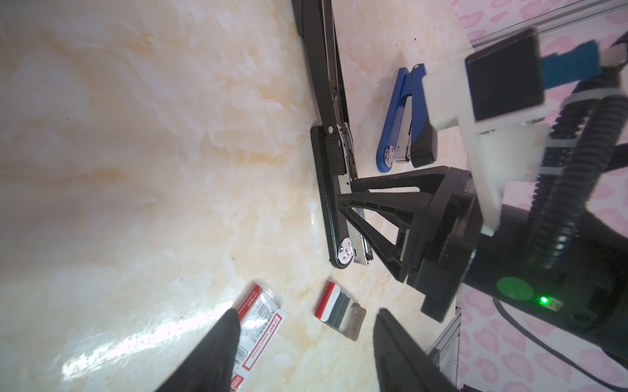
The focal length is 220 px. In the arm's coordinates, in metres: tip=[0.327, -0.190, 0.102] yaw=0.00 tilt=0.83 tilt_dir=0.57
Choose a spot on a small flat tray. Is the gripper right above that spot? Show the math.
Small flat tray: pixel (342, 314)
Spot straight below the gripper: (217, 263)
Offset right in the image: about 0.141 m
Offset up in the image: about -0.089 m
Image right, in the arm's axes = (cos(yaw), sin(yaw)) = (cos(0.00), sin(0.00)) = (1.000, 0.000)
Image up, in the arm's axes = (-sin(yaw), cos(yaw)) = (0.000, 1.000)
Move = offset right * image right + offset up * image up = 0.141 * (1.000, 0.000) + (-0.089) * (0.000, 1.000) = (0.141, -0.089) m
Target = tip + move = (0.327, -0.190) + (0.141, -0.089) = (0.468, -0.279) m
Length of the move = sqrt(0.141^2 + (-0.089)^2) = 0.167 m
Lined up (within 0.02 m)? 0.167 >= 0.02, so no
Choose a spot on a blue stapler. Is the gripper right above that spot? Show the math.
Blue stapler: pixel (404, 118)
Spot straight below the gripper: (217, 263)
Offset right in the image: about 0.264 m
Offset up in the image: about 0.143 m
Image right, in the arm's axes = (cos(yaw), sin(yaw)) = (cos(0.00), sin(0.00)) = (1.000, 0.000)
Image up, in the arm's axes = (-sin(yaw), cos(yaw)) = (0.000, 1.000)
Move = offset right * image right + offset up * image up = 0.264 * (1.000, 0.000) + 0.143 * (0.000, 1.000) = (0.264, 0.143) m
Target = tip + move = (0.327, -0.190) + (0.264, 0.143) = (0.591, -0.047) m
Length of the move = sqrt(0.264^2 + 0.143^2) = 0.300 m
Lined up (within 0.02 m)? 0.300 >= 0.02, so no
